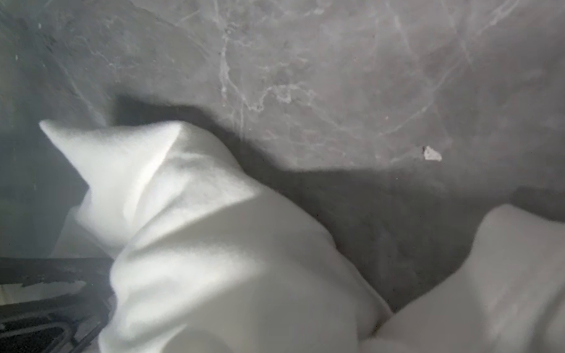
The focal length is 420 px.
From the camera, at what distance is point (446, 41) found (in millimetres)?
112

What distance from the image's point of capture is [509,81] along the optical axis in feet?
0.325

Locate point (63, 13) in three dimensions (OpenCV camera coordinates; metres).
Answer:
(-0.105, -0.077, 0.271)

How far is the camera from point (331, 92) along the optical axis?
0.143 m

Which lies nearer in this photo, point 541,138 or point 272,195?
point 541,138

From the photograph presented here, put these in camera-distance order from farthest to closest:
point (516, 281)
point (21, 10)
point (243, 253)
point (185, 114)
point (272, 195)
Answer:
point (21, 10), point (185, 114), point (272, 195), point (243, 253), point (516, 281)

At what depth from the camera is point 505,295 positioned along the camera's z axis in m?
0.085

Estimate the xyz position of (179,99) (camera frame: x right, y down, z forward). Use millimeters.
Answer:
(-40, -30, 205)

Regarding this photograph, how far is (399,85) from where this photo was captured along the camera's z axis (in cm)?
12.4

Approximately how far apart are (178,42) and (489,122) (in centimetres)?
14.0

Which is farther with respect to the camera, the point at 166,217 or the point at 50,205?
the point at 50,205

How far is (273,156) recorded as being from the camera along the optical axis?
0.543 ft

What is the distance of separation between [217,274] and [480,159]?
0.256 feet

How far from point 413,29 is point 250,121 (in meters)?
0.075

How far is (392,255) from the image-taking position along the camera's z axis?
0.129 metres

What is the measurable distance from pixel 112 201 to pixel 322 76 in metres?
0.114

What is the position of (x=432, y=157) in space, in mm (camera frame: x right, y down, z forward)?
(44, -6, 116)

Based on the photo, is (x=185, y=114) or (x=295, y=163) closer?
(x=295, y=163)

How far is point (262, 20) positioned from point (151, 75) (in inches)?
2.94

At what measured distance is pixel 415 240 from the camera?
0.122 meters

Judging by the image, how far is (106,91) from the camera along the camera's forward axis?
249 mm

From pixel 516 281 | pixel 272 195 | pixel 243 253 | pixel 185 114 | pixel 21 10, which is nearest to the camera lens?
pixel 516 281

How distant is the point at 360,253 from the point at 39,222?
0.855 ft
